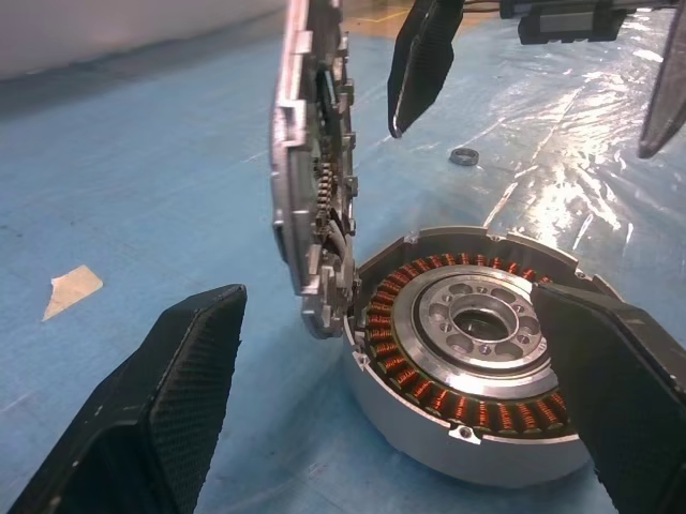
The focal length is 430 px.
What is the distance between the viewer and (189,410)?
69mm

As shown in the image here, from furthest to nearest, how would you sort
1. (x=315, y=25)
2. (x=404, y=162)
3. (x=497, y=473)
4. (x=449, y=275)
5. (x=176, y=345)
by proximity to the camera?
(x=404, y=162) > (x=449, y=275) > (x=497, y=473) > (x=315, y=25) > (x=176, y=345)

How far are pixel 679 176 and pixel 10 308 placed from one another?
400mm

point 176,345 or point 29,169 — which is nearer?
point 176,345

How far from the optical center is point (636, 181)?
0.275 m

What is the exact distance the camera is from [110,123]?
377mm

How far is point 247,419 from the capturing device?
0.143 m

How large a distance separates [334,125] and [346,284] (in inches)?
1.80

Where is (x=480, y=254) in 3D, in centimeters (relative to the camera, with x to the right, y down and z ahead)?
(5.5, -0.2, 16.9)

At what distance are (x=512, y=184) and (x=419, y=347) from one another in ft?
0.601

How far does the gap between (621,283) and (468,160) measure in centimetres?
13.4

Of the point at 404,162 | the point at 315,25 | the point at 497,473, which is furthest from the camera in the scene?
the point at 404,162

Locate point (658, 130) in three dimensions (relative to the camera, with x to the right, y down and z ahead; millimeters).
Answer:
(82, -34, 107)

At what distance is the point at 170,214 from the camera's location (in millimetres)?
250

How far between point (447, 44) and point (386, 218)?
0.328 ft

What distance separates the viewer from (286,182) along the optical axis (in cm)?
7.5

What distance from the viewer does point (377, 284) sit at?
0.155 metres

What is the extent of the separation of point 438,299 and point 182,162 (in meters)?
0.239

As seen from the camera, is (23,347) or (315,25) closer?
(315,25)

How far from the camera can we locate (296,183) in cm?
7.6

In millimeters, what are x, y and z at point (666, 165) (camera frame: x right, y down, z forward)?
(229, -68, 293)

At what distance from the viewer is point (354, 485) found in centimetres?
12.5

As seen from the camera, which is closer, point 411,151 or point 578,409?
point 578,409
